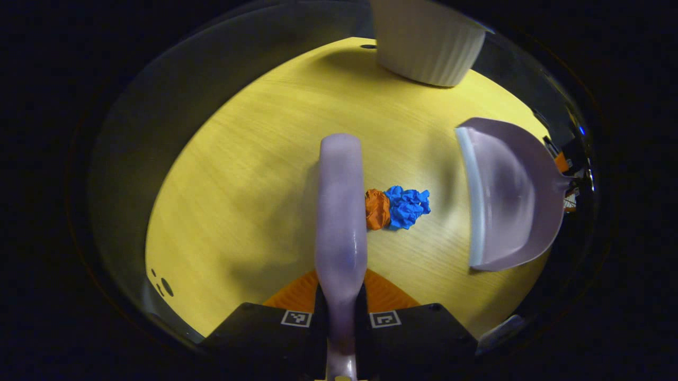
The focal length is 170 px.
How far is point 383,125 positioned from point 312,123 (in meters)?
0.089

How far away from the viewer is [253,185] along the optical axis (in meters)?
0.178

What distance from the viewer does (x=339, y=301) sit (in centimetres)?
8.8

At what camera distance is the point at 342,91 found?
205 millimetres

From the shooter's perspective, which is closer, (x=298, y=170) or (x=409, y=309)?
(x=409, y=309)

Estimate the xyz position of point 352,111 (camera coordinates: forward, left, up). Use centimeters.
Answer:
(19.5, -1.8, 12.3)

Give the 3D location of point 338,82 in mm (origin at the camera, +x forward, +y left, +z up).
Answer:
(211, 1, 201)

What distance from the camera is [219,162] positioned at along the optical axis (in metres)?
0.189

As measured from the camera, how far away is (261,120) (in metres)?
0.200

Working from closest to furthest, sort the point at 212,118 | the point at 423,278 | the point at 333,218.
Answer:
the point at 333,218
the point at 423,278
the point at 212,118

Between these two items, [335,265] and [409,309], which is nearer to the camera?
[409,309]

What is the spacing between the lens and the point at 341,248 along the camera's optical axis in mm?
99

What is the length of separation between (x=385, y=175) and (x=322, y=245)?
11.2cm

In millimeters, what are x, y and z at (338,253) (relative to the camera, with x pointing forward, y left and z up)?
(98, 0, -41)

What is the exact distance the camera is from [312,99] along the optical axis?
20.4cm

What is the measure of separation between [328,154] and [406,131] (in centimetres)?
12.0

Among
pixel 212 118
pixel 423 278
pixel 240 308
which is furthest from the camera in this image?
pixel 212 118

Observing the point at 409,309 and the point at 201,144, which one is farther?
the point at 201,144

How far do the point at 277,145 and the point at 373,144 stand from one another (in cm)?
11.3

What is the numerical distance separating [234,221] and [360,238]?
0.150m

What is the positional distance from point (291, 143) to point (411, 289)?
23.5 centimetres

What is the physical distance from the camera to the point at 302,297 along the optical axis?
88 millimetres

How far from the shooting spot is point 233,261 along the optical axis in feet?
0.526
